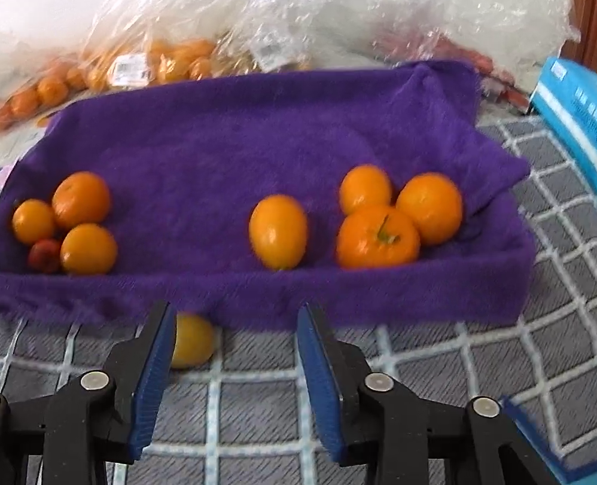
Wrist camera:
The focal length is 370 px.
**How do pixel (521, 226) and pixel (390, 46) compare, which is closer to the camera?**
pixel (521, 226)

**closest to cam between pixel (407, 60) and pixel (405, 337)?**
pixel (405, 337)

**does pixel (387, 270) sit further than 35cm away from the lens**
No.

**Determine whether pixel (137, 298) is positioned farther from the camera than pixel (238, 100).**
No.

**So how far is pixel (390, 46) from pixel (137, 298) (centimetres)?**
31.2

